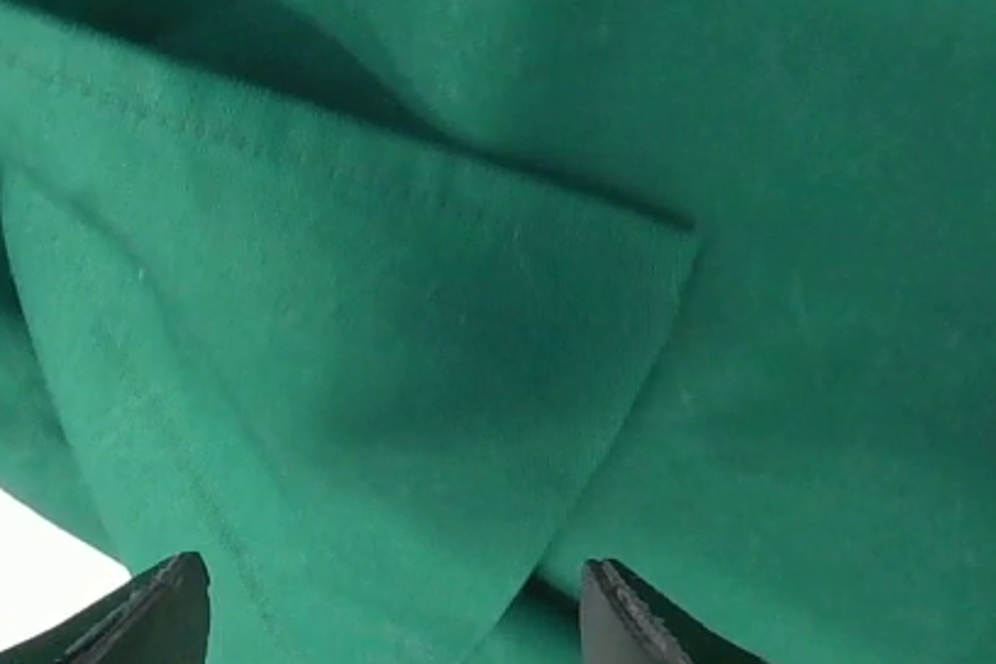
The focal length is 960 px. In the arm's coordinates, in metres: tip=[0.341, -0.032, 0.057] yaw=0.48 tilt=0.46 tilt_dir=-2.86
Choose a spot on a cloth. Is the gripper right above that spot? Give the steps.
Cloth: at (257, 203)
Spot straight below the gripper: (470, 465)
Gap right in the picture ≈ -0.029 m
Gap up in the picture ≈ 0.049 m
Picture right, in the arm's axes = (cos(yaw), sin(yaw)) = (cos(0.48), sin(0.48)) = (0.887, 0.462)
Picture up, in the arm's axes = (-sin(yaw), cos(yaw)) = (-0.462, 0.887)
Move = gap right * picture right + gap up * picture up = -0.029 * (0.887, 0.462) + 0.049 * (-0.462, 0.887) = (-0.048, 0.030) m
Goal = tip + move = (0.341, -0.032) + (-0.048, 0.030) = (0.293, -0.002) m
Distance to move = sqrt((-0.048)^2 + 0.030^2) = 0.057 m
Lined up (within 0.02 m)? 0.057 >= 0.02, so no
